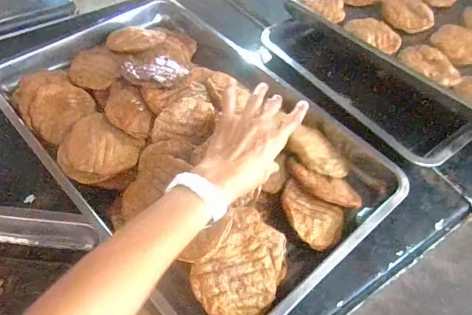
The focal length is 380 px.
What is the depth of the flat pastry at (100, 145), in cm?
54.5
